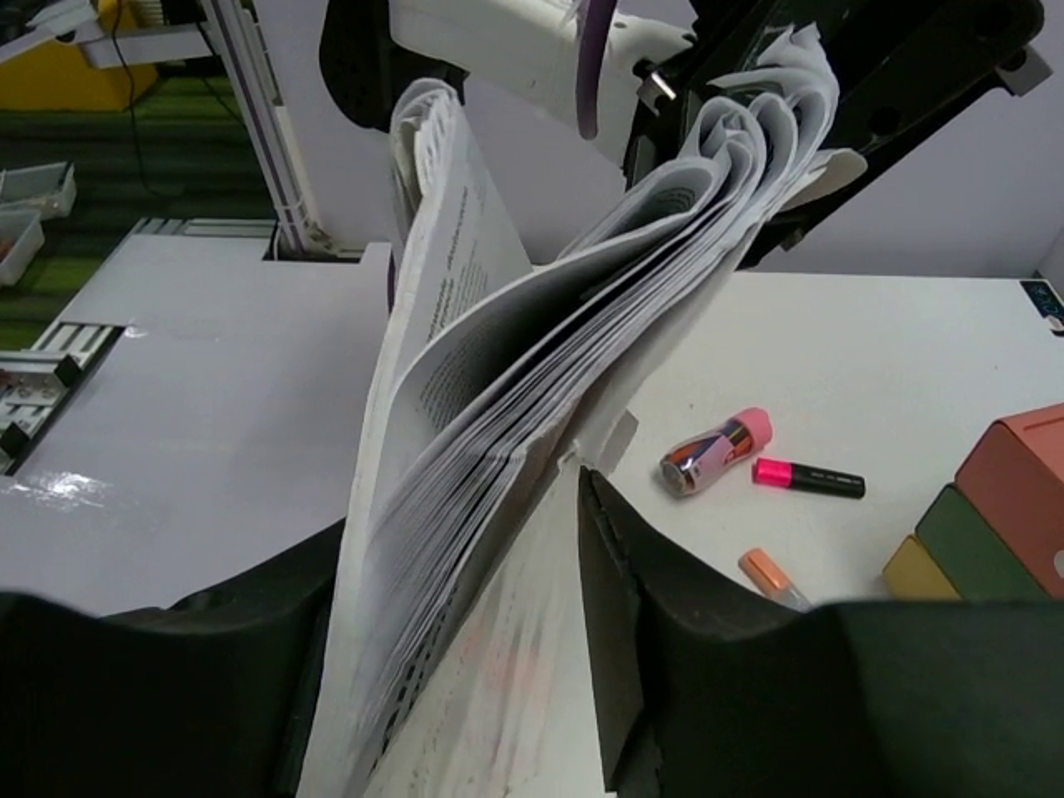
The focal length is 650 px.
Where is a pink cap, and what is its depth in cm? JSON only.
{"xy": [755, 419], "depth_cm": 67.2}
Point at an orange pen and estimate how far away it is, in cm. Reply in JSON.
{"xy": [767, 574], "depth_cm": 58.1}
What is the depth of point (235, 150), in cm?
267.2
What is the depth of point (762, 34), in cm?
18.7
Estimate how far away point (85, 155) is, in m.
2.710
